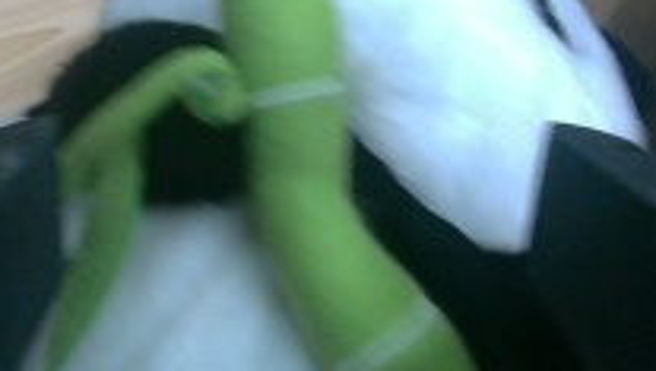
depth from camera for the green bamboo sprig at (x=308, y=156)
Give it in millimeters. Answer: 106
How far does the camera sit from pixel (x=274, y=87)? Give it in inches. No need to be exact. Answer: 4
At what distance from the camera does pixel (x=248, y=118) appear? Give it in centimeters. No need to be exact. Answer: 11
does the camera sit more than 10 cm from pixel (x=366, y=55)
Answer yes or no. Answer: Yes.
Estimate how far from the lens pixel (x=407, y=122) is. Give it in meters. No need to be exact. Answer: 0.13
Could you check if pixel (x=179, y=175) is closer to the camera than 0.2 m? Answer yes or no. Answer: Yes.
